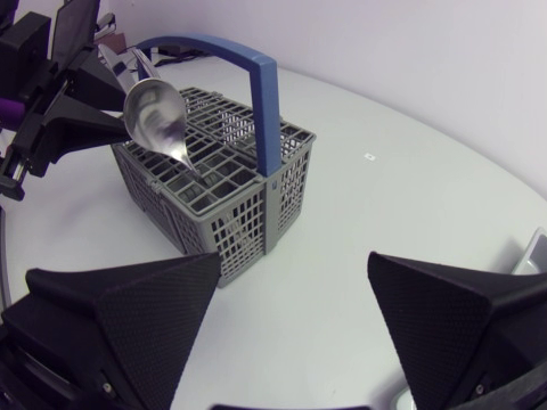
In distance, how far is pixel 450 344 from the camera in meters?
0.046

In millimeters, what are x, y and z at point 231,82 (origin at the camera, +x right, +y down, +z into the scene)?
(-124, -345, 672)

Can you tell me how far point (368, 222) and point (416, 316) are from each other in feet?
0.911

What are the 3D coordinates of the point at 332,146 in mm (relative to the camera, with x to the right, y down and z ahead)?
(106, -106, 453)

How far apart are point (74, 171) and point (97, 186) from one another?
3.87 inches

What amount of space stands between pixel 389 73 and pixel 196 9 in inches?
35.85

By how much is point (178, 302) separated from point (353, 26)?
72.5cm

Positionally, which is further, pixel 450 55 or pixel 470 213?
pixel 450 55

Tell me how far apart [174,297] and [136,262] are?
0.825ft

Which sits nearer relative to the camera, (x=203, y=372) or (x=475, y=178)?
(x=203, y=372)

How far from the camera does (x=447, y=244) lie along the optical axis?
0.299 meters

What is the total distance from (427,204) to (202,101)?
360mm

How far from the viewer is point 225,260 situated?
23.1 cm

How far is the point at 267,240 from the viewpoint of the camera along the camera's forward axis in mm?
266

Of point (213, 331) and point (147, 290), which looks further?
point (213, 331)

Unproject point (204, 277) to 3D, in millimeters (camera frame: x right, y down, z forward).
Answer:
(-26, 27, 93)

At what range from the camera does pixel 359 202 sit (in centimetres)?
35.5

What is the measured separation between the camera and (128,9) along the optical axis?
1323 millimetres

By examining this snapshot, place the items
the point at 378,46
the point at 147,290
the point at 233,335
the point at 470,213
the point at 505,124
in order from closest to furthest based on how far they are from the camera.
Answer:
the point at 147,290
the point at 233,335
the point at 470,213
the point at 505,124
the point at 378,46

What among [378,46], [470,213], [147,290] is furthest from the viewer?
[378,46]

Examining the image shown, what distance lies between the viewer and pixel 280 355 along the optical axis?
214 millimetres

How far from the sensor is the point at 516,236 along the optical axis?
29.9 cm

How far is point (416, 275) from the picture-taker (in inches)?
2.64
